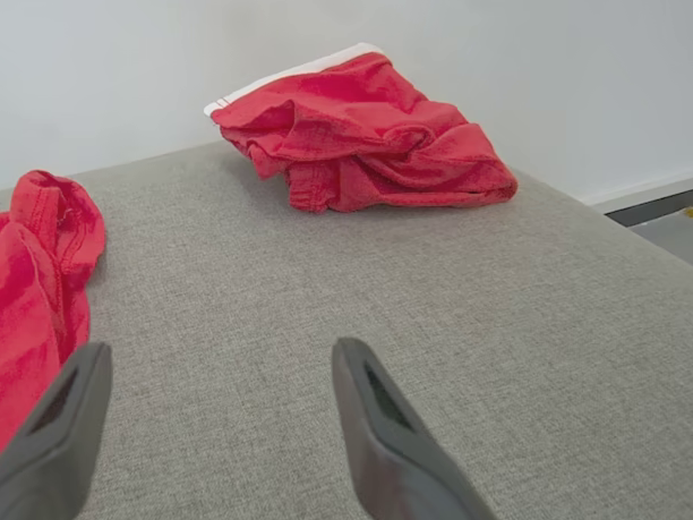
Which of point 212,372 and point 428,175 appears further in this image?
point 428,175

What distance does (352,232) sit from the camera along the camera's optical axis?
1.053 ft

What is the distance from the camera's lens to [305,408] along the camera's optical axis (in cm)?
20.9

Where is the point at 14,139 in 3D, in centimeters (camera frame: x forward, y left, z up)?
(53.7, 33.9, 12.7)

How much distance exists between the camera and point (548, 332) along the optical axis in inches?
10.27

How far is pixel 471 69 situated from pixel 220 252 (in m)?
0.536

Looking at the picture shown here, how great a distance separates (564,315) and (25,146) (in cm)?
52.9

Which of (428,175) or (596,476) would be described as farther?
(428,175)

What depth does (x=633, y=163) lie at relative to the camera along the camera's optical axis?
0.934 metres

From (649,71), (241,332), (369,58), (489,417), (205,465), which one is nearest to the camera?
(205,465)

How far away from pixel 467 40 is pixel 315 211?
1.554ft

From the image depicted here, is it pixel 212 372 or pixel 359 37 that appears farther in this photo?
pixel 359 37

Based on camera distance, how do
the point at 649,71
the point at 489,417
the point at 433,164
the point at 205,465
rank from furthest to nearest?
the point at 649,71, the point at 433,164, the point at 489,417, the point at 205,465

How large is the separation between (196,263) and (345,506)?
162mm

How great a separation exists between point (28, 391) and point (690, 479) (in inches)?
9.45

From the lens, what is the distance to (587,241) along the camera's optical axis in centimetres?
33.4

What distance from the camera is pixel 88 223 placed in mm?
299

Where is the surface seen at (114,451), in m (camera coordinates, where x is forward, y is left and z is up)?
(0.185, 0.084, -0.069)

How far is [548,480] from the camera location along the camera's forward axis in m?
0.193

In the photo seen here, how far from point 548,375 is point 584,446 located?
36mm

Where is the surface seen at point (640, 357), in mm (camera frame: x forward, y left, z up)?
(251, -121, -42)

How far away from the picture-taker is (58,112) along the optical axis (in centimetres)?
54.7

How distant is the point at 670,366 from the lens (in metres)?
0.248
